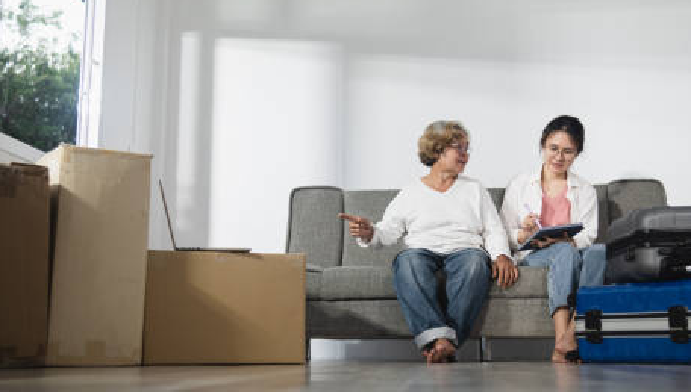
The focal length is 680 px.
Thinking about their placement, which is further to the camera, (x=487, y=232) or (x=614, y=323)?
(x=487, y=232)

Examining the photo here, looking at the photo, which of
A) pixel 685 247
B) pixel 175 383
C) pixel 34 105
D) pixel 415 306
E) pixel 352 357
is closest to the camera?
pixel 175 383

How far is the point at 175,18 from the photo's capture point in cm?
419

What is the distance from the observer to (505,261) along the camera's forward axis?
2.53 m

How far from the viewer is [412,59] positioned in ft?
13.1

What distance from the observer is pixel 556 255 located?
248cm

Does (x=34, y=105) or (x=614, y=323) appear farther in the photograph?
(x=34, y=105)

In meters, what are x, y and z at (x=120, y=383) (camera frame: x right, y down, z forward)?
(-0.37, 0.31, 1.12)

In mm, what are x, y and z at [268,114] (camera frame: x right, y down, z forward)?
(-447, -478, 4011)

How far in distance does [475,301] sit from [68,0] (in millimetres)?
2498

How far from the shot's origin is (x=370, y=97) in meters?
3.96

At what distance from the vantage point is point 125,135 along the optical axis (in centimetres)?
374

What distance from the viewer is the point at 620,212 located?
10.2ft

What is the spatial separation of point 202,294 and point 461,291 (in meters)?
0.90

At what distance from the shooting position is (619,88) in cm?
382

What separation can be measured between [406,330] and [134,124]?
2084 mm

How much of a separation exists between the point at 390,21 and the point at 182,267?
238cm

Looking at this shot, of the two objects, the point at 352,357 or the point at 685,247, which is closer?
the point at 685,247

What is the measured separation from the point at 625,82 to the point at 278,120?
1993 millimetres

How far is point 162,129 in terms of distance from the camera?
4044 mm

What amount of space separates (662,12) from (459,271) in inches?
96.0

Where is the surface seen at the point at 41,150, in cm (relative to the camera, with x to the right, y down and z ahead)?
(-130, -19, 296)

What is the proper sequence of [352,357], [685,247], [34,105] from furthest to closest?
[352,357] → [34,105] → [685,247]
